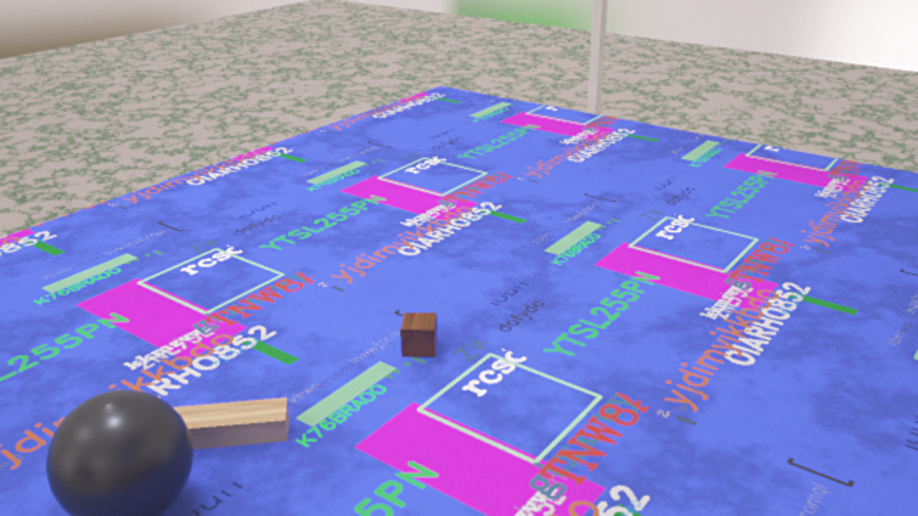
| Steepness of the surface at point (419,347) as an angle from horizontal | 90° |
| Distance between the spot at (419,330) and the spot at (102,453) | 17.6 centimeters |
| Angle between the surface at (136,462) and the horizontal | 62° |
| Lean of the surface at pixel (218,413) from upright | 90° |
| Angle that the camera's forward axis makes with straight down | 64° |
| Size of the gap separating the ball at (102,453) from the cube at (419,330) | 12.7 centimeters |
